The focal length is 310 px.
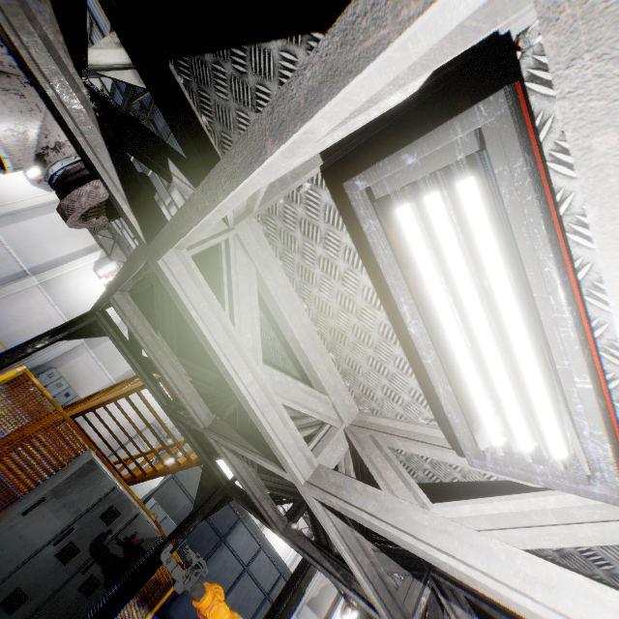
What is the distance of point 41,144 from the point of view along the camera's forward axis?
177 centimetres

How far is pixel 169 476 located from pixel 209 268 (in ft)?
42.0

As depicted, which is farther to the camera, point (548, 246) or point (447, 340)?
point (447, 340)

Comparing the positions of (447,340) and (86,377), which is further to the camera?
(86,377)

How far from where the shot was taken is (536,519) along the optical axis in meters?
1.50

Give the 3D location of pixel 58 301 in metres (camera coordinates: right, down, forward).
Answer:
(-15.08, -0.49, 18.59)

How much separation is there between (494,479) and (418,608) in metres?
2.03

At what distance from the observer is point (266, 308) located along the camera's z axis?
2938 millimetres

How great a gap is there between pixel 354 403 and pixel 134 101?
38.6ft

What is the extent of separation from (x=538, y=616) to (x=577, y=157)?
1686mm

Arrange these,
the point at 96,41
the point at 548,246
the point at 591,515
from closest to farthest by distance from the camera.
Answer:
the point at 548,246 → the point at 591,515 → the point at 96,41

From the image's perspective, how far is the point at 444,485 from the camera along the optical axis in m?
2.57

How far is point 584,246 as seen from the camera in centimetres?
117

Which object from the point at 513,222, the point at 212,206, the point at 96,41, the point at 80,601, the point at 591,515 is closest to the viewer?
the point at 513,222

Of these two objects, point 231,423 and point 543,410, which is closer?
point 543,410

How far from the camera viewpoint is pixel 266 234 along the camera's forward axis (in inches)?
93.0

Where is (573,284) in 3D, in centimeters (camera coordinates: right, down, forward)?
(89, -8, 105)

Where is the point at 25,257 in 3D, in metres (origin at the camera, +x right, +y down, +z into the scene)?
(-16.39, -2.99, 17.88)

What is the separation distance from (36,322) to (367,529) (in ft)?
72.9

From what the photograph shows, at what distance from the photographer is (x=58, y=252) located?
18844 millimetres

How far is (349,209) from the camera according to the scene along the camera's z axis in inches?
69.4

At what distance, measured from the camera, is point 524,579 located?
1.33 metres

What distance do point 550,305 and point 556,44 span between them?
2.97ft
